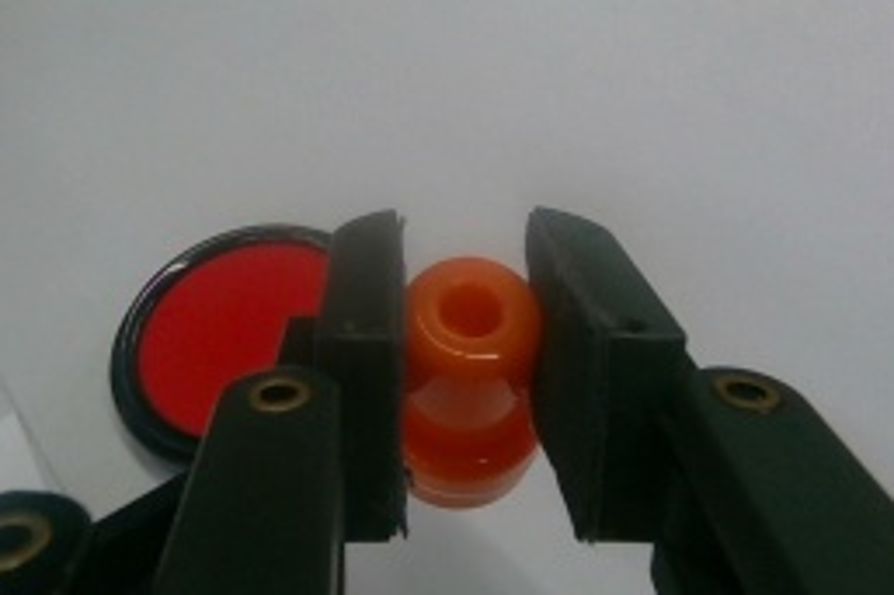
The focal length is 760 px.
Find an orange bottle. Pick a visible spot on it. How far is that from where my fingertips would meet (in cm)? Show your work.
Where the fingertips would meet: pixel (458, 276), depth ≈ 11.2 cm
Orange bottle: pixel (474, 318), depth ≈ 9.4 cm
Forward = object depth − fingertip depth = 9.4 − 11.2 = -1.8 cm
Right of the fingertips ≈ 0.1 cm
Down from the fingertips ≈ 0.4 cm
Distance = √(forward² + right² + down²) = √((-1.8)² + 0.1² + 0.4²) = 1.8 cm
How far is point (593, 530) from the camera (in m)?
0.076
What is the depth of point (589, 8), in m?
0.276
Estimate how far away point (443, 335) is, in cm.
9.0
